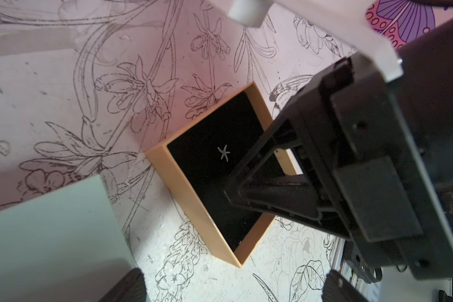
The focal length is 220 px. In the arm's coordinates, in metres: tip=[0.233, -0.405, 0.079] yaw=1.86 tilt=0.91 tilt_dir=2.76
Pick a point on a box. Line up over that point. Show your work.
Box: pixel (194, 159)
Where the gripper would land: (172, 255)
Offset right in the image ≈ 0.003 m
Offset up in the image ≈ 0.058 m
Image right, in the arm's axes = (cos(yaw), sin(yaw)) = (cos(1.86), sin(1.86)) = (-0.285, 0.958)
Image up, in the arm's axes = (-sin(yaw), cos(yaw)) = (-0.958, -0.285)
Move = offset right × image right + offset up × image up = 0.003 × (-0.285, 0.958) + 0.058 × (-0.958, -0.285) = (-0.056, -0.014) m
Target = tip + move = (0.233, -0.405) + (-0.056, -0.014) = (0.177, -0.419) m
Distance to move = √((-0.056)² + (-0.014)²) = 0.058 m
Lined up before moving (within 0.02 m)? 0.058 ≥ 0.02, so no
